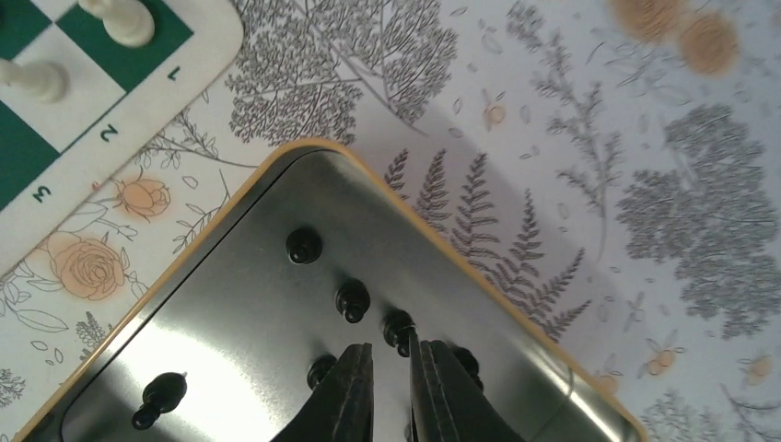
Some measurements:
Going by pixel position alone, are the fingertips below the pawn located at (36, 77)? yes
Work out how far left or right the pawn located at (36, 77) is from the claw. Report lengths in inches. left by 5.7 in
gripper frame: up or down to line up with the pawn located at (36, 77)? up
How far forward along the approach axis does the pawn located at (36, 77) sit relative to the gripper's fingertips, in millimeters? 89 mm
